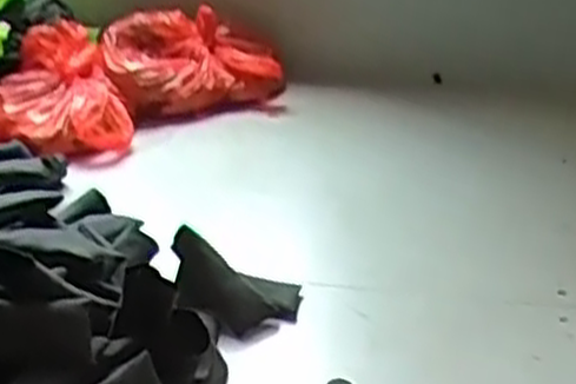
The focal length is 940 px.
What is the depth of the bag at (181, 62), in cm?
113.6
